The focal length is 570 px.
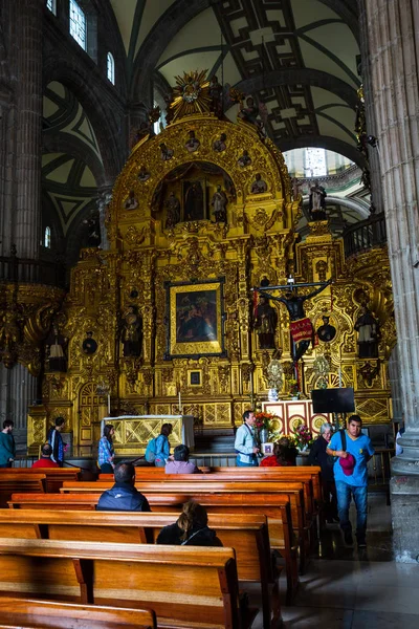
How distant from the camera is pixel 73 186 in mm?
28578

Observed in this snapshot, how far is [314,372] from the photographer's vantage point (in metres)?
14.5

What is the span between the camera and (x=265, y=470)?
680 cm

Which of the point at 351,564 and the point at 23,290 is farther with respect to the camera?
the point at 23,290

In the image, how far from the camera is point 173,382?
15.6 meters

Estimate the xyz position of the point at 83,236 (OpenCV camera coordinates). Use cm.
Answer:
(-673, -416, 3020)

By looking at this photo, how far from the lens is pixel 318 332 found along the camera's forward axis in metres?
14.8

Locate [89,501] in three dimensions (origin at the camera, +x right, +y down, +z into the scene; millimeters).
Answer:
(-1049, 1636, 4957)

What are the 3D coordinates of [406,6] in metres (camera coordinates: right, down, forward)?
(2.48, -3.86, 7.12)

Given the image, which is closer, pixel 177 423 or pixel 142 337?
pixel 177 423

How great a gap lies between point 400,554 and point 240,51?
78.1 feet

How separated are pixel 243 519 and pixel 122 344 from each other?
42.0 feet

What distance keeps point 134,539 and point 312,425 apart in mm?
9136

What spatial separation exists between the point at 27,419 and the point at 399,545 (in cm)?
1126

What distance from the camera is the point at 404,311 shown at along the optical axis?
660 centimetres

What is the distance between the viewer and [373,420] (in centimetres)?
1384

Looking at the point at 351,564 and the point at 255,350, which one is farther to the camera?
the point at 255,350

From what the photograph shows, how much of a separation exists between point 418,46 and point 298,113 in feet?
74.4

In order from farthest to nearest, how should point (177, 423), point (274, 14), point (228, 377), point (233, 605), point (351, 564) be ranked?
point (274, 14), point (228, 377), point (177, 423), point (351, 564), point (233, 605)

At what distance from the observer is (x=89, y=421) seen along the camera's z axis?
51.9 ft

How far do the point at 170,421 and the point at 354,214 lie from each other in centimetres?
2662

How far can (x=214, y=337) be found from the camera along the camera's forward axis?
15547mm

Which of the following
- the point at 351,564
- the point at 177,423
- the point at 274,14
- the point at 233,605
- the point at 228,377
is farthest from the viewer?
the point at 274,14
